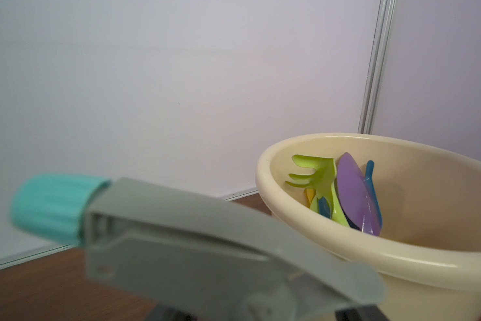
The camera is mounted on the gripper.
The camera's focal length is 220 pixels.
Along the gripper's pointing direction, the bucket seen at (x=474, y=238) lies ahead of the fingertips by 7.8 centimeters.
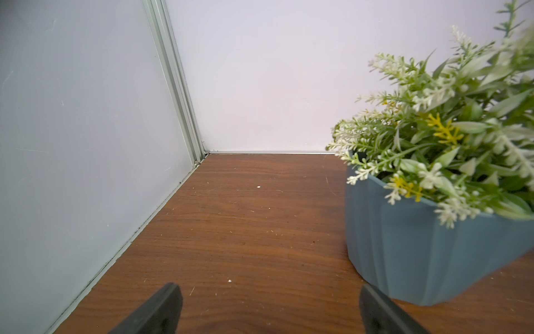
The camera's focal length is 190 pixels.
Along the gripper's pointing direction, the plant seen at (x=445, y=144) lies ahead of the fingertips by 4.8 centimeters.
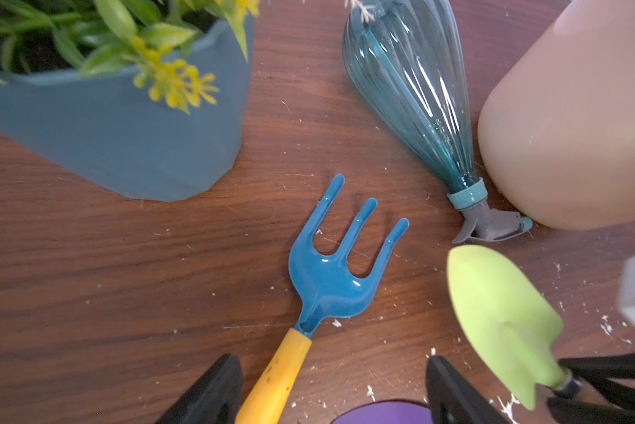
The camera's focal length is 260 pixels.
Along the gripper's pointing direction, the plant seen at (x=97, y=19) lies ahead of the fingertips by 2.8 centimeters.
